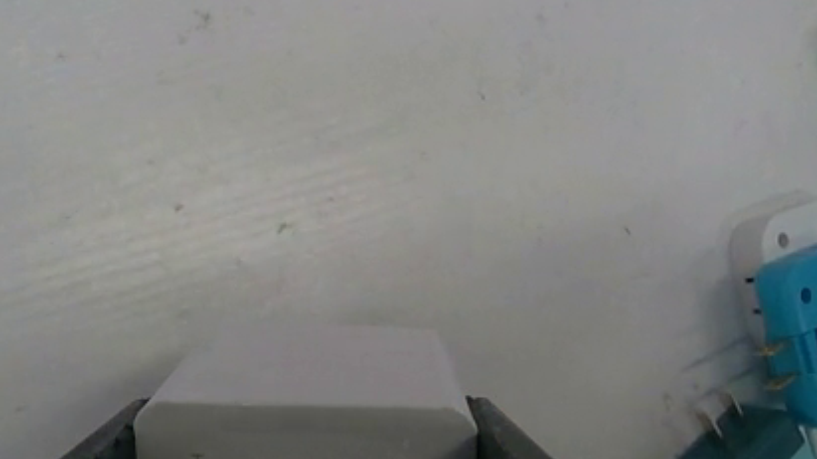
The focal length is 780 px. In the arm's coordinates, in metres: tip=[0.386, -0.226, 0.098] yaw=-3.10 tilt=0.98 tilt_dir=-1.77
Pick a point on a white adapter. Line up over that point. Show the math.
White adapter: at (303, 446)
Going straight down, the gripper lands at: (315, 410)
Offset right in the image ≈ -0.010 m
Offset up in the image ≈ -0.004 m
Image right, in the arm's axes = (cos(yaw), sin(yaw)) = (cos(-3.10), sin(-3.10)) = (-0.999, -0.042)
Image up, in the arm's axes = (-sin(yaw), cos(yaw)) = (0.042, -0.999)
Move = offset right · image right + offset up · image up = -0.010 · (-0.999, -0.042) + (-0.004) · (0.042, -0.999) = (0.010, 0.004) m
Goal = tip + move = (0.386, -0.226) + (0.010, 0.004) = (0.396, -0.222) m
Length of the move = √(0.010² + 0.004²) = 0.011 m
Lined up before moving (within 0.02 m)? 0.011 < 0.02, so yes
